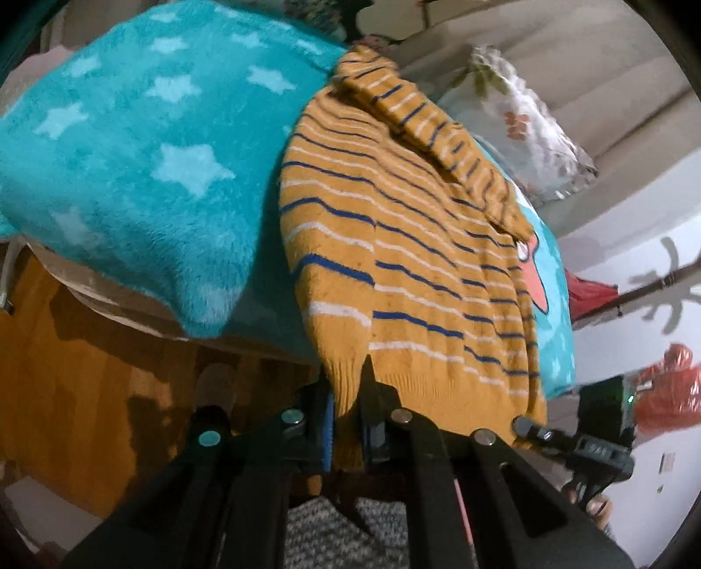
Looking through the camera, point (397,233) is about 21.1 centimeters away.
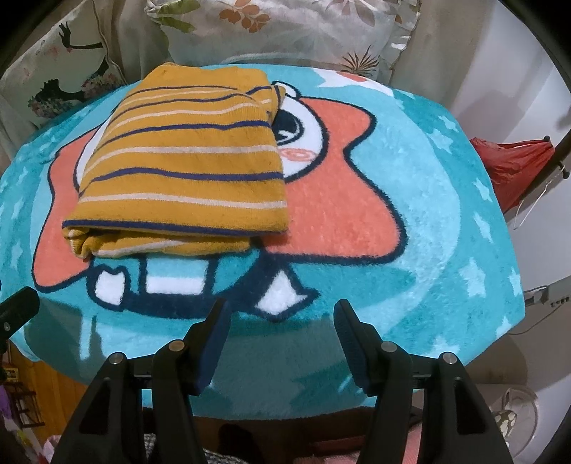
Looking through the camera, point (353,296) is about 16.6 centimeters away.
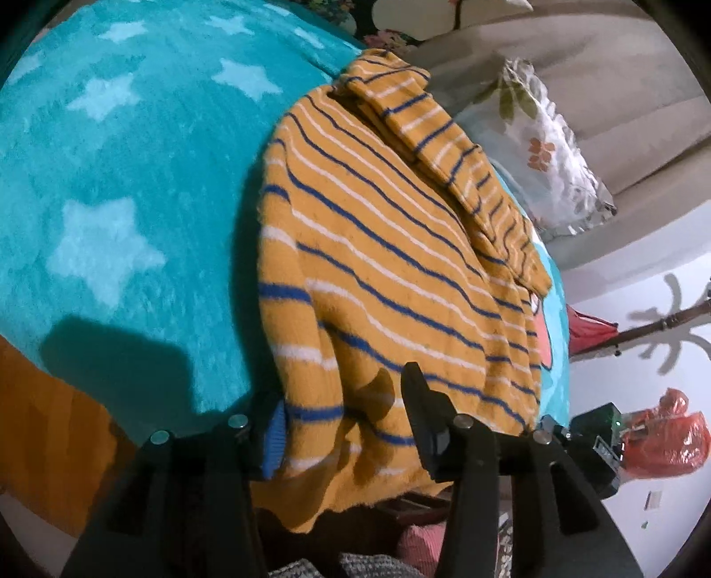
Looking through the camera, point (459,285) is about 20.4 centimeters away.
